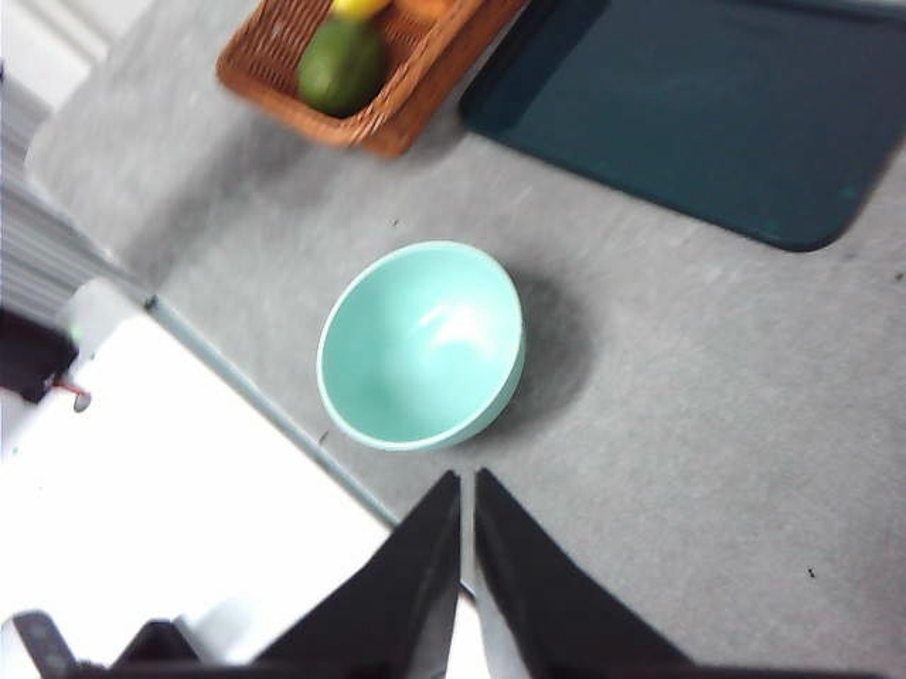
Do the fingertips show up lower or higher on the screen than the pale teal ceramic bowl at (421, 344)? lower
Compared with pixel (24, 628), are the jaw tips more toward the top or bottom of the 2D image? top
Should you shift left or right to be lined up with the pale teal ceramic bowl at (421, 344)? left
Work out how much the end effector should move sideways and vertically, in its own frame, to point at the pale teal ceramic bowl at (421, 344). left 1.1 inches; down 3.0 inches
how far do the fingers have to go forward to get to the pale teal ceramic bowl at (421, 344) 10.5 inches
